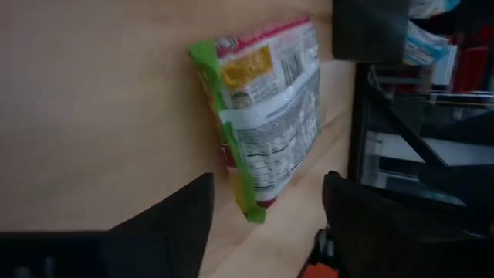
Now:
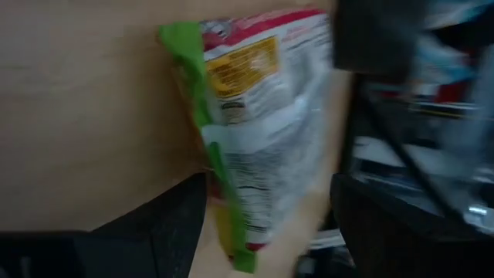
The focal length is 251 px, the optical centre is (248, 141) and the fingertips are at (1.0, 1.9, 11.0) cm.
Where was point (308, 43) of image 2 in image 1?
[297, 47]
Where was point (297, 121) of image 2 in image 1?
[288, 104]
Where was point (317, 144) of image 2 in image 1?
[312, 126]
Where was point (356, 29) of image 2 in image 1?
[349, 25]
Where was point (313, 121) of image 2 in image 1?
[306, 106]
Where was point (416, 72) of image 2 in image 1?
[406, 57]
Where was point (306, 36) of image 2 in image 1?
[296, 42]
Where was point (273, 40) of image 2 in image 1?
[268, 47]
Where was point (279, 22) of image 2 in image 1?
[273, 34]
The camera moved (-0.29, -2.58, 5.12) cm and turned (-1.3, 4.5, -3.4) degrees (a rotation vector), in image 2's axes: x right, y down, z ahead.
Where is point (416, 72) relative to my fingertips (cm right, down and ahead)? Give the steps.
Same point in image 1: (406, 57)
Lens distortion: small
With the camera's turn undone = (406, 57) rotated by (1.3, -4.5, 3.4) degrees = (385, 63)
Disparity in x = 385 - 416 = -31 px
Pixels from centre = 385 - 248 = 137 px
Depth = (focal length * move right - pixels from centre * move ahead) / disparity = (251 * (-0.29) - 137 * 5.12) / (-31) = (-72.79 - 701.44) / (-31) = -774.23 / (-31) = 25.0 cm
Right of the camera: about 16.9 cm
Down from the camera: about -6.9 cm
From the fingertips = (right, down, depth) - fingertips = (16.9, -6.9, 25.0) - (1.0, 1.9, 11.0) = (15.9, -8.8, 14.0) cm
Would closing now pinch that exact spot? no
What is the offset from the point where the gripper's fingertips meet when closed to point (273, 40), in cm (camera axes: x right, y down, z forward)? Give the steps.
Same point in image 1: (268, 47)
Lens distortion: too large to triangulate
Estimated depth: about 10.5 cm
Right of the camera = (x - centre x) * depth / focal length = (273 - 248) * 10.5 / 251 = 1.0 cm
Down from the camera = (y - centre y) * depth / focal length = (40 - 141) * 10.5 / 251 = -4.2 cm
From the fingertips = (right, down, depth) - fingertips = (1.0, -4.2, 10.5) - (1.0, 1.9, 11.0) = (0.0, -6.1, -0.5) cm
Would closing now pinch that exact spot? no
